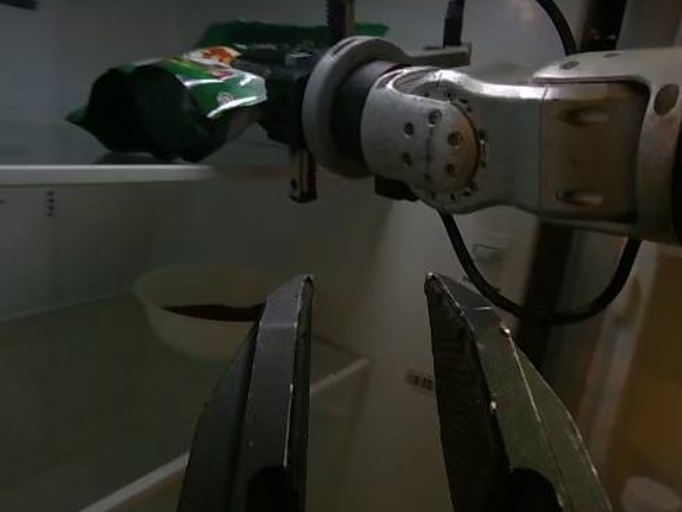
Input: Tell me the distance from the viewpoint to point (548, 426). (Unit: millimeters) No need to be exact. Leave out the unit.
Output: 71
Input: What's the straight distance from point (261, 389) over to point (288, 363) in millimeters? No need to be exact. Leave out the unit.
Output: 6
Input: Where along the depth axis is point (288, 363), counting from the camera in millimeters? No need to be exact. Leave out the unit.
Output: 79
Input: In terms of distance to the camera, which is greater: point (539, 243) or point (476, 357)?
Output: point (539, 243)
